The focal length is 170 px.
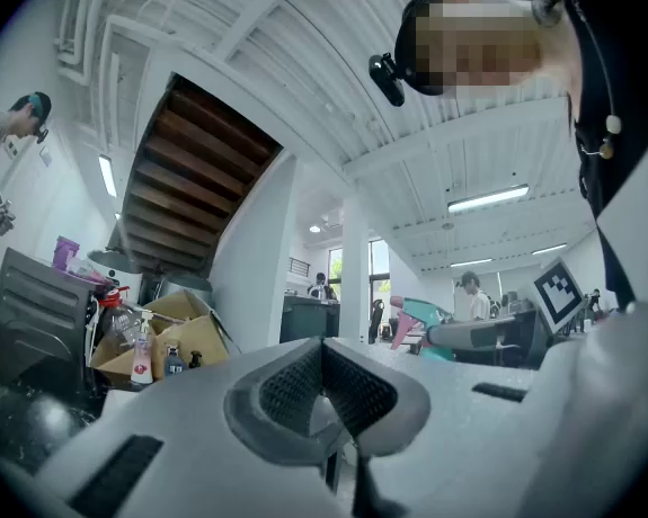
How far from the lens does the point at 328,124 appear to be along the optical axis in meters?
1.42

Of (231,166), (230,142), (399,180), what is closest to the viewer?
(230,142)

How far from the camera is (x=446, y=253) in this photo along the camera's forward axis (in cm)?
429.6

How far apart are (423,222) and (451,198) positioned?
0.84 metres

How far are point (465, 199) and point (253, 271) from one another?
8.666 ft

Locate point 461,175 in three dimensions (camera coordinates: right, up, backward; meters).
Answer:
(1.837, 1.108, -1.785)

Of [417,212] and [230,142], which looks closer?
[230,142]

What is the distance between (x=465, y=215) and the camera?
2547mm

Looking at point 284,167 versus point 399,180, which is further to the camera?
point 399,180

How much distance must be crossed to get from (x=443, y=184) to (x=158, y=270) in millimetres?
4027

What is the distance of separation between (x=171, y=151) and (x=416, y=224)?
12.605 feet

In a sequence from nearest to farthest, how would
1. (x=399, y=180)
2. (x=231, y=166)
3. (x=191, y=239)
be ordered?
(x=231, y=166)
(x=191, y=239)
(x=399, y=180)

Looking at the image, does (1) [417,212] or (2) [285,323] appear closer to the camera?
(2) [285,323]

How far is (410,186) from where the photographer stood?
2.14 m

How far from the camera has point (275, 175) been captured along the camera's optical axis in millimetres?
1750

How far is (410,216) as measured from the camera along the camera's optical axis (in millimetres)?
2886

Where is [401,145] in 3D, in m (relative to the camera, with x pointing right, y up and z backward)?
(0.792, 1.137, -1.449)

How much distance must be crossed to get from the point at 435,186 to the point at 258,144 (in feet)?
7.68

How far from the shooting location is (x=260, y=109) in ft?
3.43

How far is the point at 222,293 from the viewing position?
1733 millimetres

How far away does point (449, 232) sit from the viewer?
328.9cm

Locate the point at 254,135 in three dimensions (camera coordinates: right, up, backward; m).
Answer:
(-0.676, 1.217, -1.373)

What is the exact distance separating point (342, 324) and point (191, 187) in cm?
214.6
